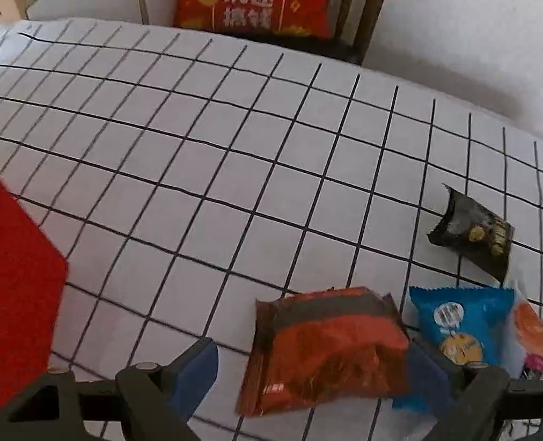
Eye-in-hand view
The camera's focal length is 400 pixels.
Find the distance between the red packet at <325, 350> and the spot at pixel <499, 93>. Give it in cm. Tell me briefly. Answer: Approximately 105.8 cm.
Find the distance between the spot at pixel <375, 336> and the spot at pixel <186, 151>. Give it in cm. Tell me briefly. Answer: Approximately 20.2 cm.
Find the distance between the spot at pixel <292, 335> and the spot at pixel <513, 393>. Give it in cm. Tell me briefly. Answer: Approximately 12.6 cm.
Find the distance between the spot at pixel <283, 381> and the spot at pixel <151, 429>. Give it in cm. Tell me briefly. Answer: Approximately 11.9 cm.
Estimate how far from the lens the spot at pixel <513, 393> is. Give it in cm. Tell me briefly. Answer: About 7.6 cm from the camera.
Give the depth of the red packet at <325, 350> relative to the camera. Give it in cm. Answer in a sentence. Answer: The depth is 18.0 cm.
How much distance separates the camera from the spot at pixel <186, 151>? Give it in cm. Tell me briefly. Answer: 30.6 cm.
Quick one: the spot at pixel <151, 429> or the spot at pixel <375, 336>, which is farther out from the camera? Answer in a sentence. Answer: The farther one is the spot at pixel <375, 336>.
